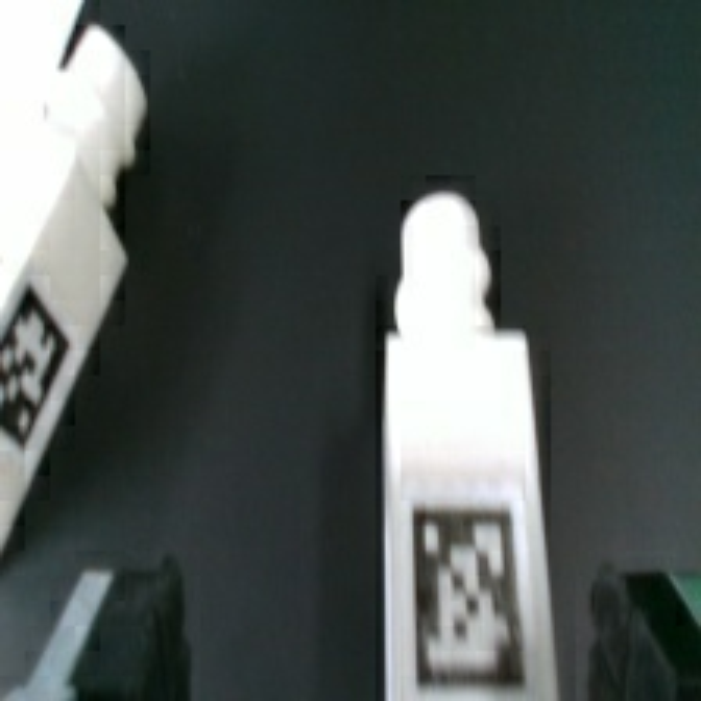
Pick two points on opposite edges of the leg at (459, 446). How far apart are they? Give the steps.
Physical size ≈ 3.1 cm
Opposite edges: (385, 447), (535, 445)
Size in the image = √((535 − 385)² + (447 − 445)²) = 150 px
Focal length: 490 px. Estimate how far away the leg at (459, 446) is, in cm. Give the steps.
Distance = focal length × physical size ÷ size in the image = 490 × 3.1 ÷ 150 = 10.1 cm
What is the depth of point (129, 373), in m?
0.141
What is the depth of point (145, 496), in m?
0.132
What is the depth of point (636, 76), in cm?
16.5
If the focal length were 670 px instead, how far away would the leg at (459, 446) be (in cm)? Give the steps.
Distance = focal length × physical size ÷ size in the image = 670 × 3.1 ÷ 150 = 13.8 cm
